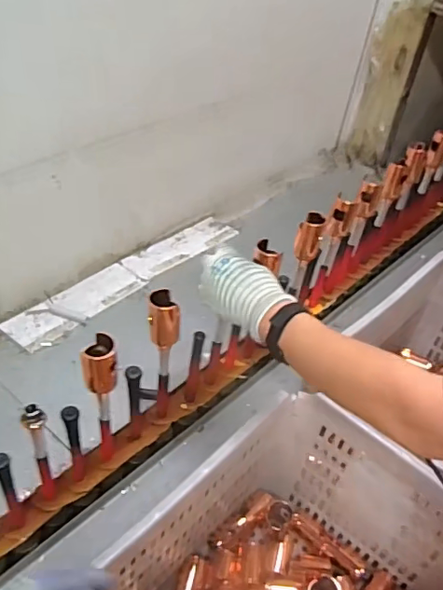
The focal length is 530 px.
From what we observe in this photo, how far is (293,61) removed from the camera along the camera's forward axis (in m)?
1.444

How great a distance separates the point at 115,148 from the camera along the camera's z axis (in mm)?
1055

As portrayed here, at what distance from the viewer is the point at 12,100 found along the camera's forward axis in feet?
2.731

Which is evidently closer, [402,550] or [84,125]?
[402,550]

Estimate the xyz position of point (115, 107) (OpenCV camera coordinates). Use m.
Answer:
(-0.199, -0.339, 1.018)

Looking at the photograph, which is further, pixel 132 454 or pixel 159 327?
pixel 132 454

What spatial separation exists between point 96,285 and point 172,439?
0.410 meters

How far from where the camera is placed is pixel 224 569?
78.9cm

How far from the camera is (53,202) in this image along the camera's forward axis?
96.9cm

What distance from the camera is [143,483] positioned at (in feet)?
2.422

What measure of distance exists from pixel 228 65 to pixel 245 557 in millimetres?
1043

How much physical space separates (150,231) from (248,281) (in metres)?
0.578

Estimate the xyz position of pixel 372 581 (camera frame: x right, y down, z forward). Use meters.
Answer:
(0.244, 0.462, 0.816)

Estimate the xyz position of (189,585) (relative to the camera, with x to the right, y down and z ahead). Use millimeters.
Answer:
(-48, 445, 755)

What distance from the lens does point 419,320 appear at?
126.2 centimetres

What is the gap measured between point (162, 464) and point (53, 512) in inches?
6.93

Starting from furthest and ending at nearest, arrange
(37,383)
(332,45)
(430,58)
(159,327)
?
(430,58) > (332,45) > (37,383) > (159,327)

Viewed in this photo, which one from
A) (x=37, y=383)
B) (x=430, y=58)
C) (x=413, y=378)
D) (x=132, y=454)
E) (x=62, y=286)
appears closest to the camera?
(x=413, y=378)

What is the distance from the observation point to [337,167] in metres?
1.718

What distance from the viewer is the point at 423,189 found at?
1.338 m

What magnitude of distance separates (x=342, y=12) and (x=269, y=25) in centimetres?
27.7

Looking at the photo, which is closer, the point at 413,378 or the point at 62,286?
the point at 413,378

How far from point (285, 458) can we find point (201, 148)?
0.770 metres
